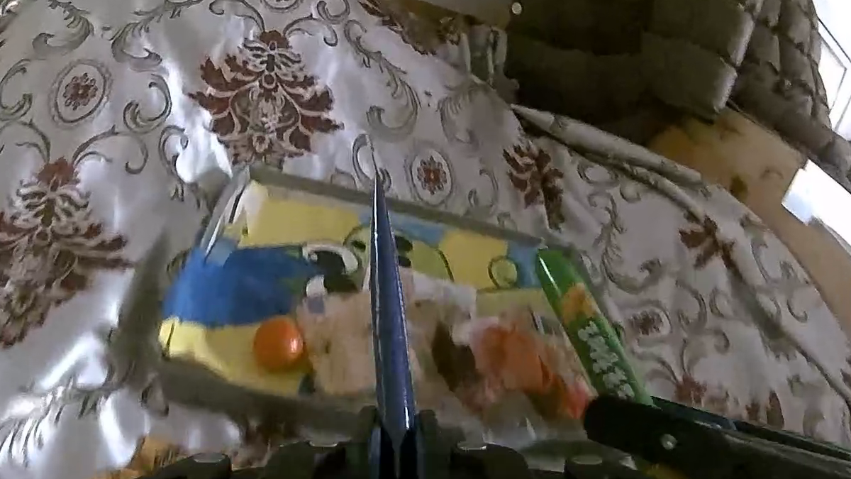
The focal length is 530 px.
Input: Suppose a robot must pull the patterned cloth at (59, 147), not push it, so it lines up with the image centre. Which side of the patterned cloth at (59, 147) should the gripper hold, right or left?
Output: right
Input: The orange candy at (279, 345) should sit in the middle of the final image. Adding canvas is not allowed, only trimming: which side, right or left?
Output: right
Input: If a printed copy of the photo were rotated by 180 degrees once, where would the orange candy at (279, 345) be, right or left?
Output: right
